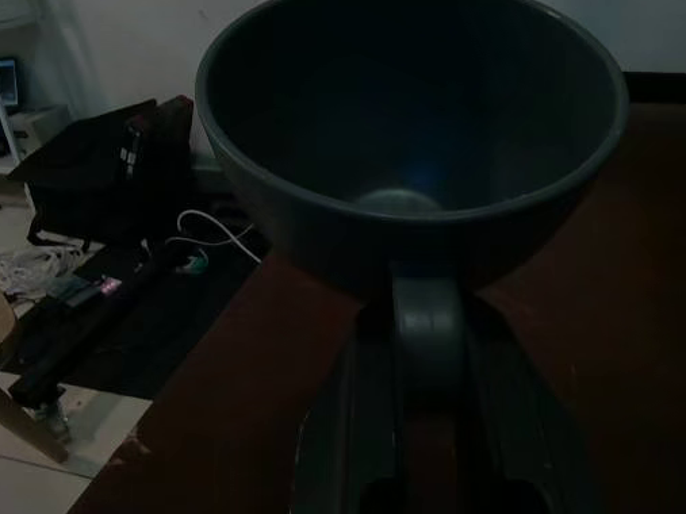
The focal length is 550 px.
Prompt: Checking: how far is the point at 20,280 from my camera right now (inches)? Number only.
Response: 58.1

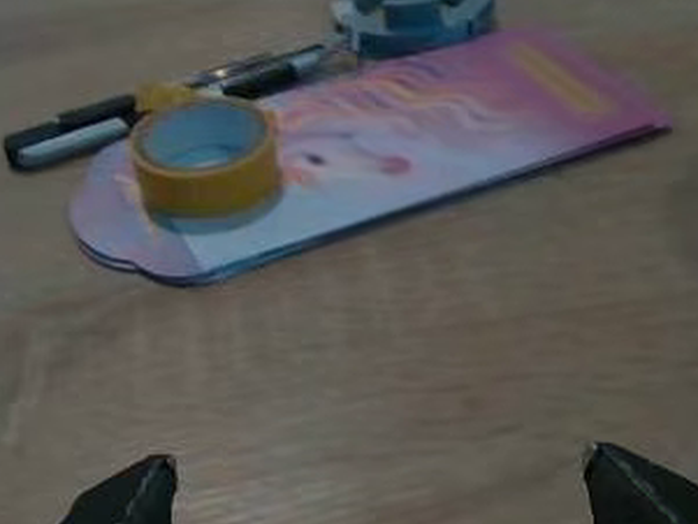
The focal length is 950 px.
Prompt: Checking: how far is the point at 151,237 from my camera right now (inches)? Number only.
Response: 11.4

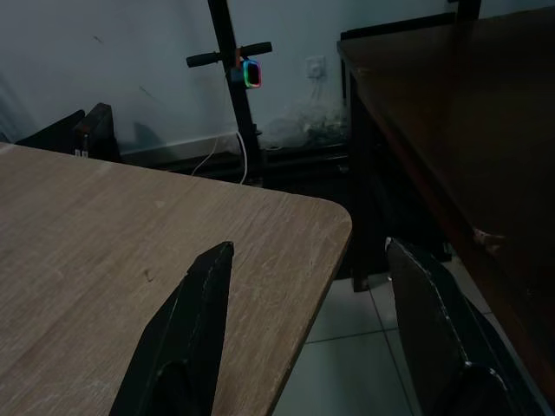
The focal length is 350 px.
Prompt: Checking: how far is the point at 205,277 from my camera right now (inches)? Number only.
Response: 3.5

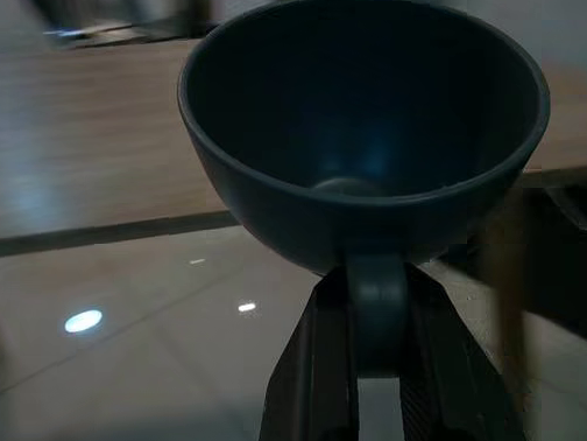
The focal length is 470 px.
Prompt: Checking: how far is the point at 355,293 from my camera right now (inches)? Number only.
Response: 3.3

